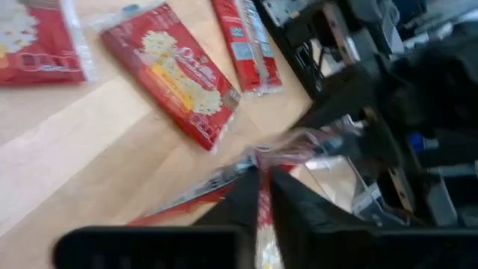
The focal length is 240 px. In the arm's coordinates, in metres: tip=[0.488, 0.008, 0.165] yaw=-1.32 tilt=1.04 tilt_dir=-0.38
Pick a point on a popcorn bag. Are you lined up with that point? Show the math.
Popcorn bag: pixel (148, 38)
Where the gripper would land if it went straight down: (125, 211)
Offset right in the image: about -0.018 m, after correcting for the viewing angle (in raw pixels, the point is right of the landing spot)
Offset up in the image: about 0.177 m
Image right, in the arm's axes = (cos(yaw), sin(yaw)) = (cos(-1.32), sin(-1.32)) = (0.248, -0.969)
Image up, in the arm's axes = (-sin(yaw), cos(yaw)) = (0.969, 0.248)
Move = offset right * image right + offset up * image up = -0.018 * (0.248, -0.969) + 0.177 * (0.969, 0.248) = (0.167, 0.061) m
Target = tip + move = (0.488, 0.008) + (0.167, 0.061) = (0.655, 0.069) m
Length of the move = sqrt(0.167^2 + 0.061^2) = 0.178 m
Lined up (within 0.02 m)? 0.178 >= 0.02, so no
